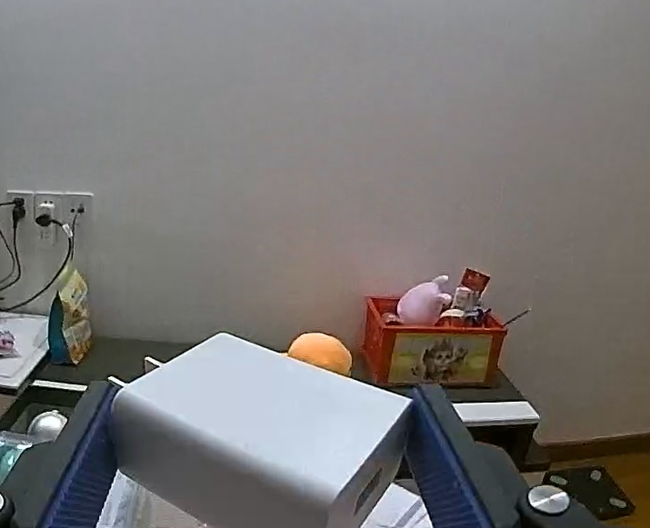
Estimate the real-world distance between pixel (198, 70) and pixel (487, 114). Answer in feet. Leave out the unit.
2.4

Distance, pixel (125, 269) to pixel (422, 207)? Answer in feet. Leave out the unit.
2.6

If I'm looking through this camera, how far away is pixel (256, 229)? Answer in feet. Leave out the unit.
4.6

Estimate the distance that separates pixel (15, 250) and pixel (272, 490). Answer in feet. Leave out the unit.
4.8

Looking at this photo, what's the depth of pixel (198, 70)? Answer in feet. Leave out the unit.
4.2

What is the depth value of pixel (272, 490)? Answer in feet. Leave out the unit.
0.3

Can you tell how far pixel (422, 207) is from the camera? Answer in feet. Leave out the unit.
4.7

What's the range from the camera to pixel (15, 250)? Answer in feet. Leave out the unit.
4.3

